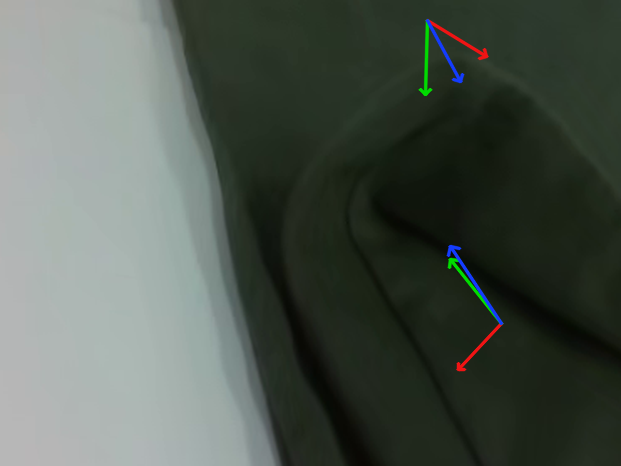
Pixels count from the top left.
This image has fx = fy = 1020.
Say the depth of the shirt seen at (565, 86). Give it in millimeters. around 392 millimetres
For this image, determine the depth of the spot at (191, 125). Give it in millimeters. around 287 millimetres
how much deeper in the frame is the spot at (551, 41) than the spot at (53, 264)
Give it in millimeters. around 177 millimetres
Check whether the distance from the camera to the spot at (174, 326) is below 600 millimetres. yes
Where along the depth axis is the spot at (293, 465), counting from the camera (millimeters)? around 225 millimetres
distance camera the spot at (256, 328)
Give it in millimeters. around 247 millimetres
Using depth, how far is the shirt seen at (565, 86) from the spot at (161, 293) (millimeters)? around 212 millimetres
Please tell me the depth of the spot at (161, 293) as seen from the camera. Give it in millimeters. around 243 millimetres
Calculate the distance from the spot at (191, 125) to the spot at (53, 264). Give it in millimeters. around 69 millimetres
